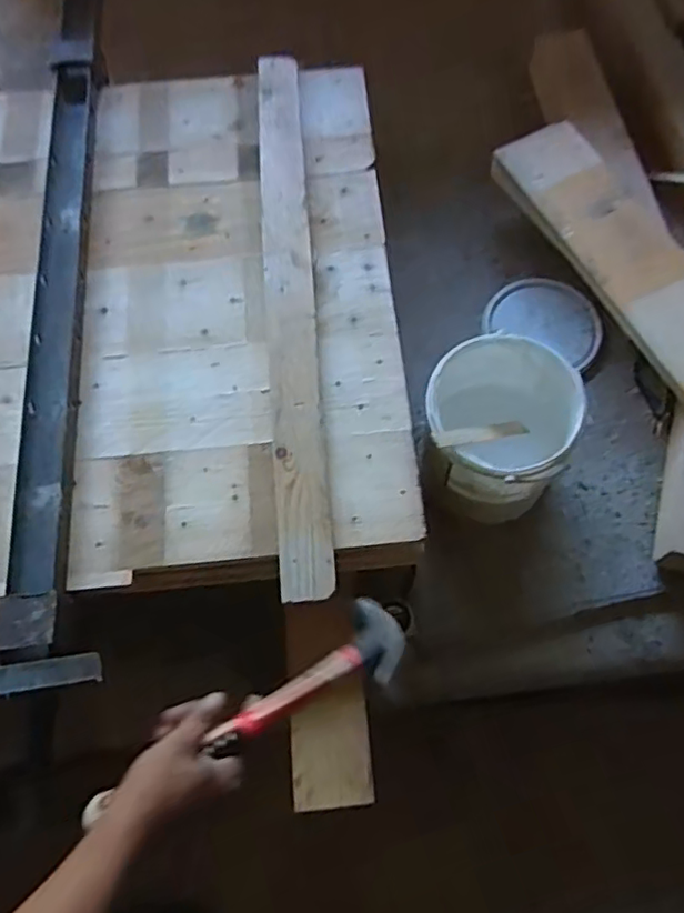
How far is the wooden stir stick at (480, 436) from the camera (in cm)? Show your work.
Edge pixels: (433, 441), (527, 428)
Physical size ~ 11.2 cm
Size in pixels = sqrt((527 - 433)**2 + (441 - 428)**2) = 95 px
Focal length ~ 690 px
Distance from the camera = focal length * physical size / size in pixels = 690 * 11.2 / 95 = 81.3 cm
